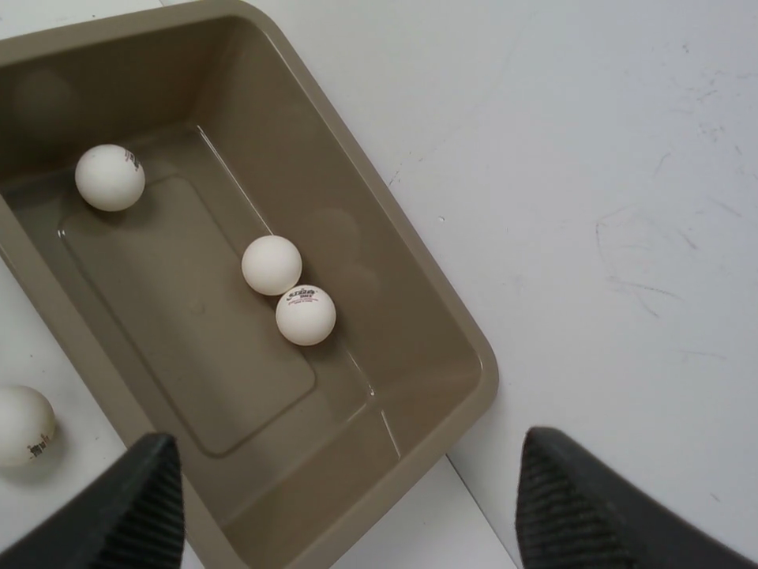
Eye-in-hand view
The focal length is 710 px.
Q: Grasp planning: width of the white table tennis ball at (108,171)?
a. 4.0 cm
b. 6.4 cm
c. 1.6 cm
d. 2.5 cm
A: a. 4.0 cm
